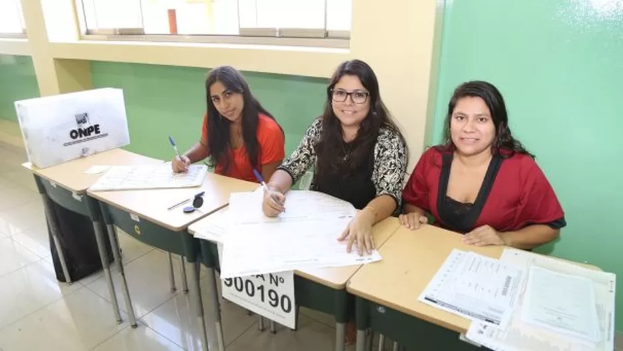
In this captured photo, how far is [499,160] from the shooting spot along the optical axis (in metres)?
1.46

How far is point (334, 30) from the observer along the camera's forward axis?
2.28m

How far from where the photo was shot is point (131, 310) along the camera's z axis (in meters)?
2.05

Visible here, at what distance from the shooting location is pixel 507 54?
1.73 meters

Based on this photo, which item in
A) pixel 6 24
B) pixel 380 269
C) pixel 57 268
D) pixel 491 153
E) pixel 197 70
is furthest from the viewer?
pixel 6 24

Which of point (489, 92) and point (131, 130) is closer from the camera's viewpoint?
point (489, 92)

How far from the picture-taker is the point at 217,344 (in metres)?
1.91

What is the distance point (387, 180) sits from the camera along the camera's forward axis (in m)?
1.61

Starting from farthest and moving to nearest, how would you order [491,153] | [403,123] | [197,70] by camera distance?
[197,70] > [403,123] > [491,153]

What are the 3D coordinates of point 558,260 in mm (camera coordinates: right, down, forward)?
(733, 252, 1222)

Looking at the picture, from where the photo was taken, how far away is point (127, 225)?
1.74 m

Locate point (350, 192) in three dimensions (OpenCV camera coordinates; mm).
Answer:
(167, 73, 1762)

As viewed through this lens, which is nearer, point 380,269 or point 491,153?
point 380,269

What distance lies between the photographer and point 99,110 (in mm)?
2273

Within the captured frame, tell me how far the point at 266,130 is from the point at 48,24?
8.37ft

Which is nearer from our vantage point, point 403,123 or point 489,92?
point 489,92

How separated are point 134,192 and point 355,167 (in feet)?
3.15

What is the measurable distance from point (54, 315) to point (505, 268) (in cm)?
220

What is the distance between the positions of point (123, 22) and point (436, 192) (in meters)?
2.91

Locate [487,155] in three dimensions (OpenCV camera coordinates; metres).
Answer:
(0.64, -0.07, 1.49)

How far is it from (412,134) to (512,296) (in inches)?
39.8

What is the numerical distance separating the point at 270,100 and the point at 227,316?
130 cm

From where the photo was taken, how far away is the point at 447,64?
1.87m
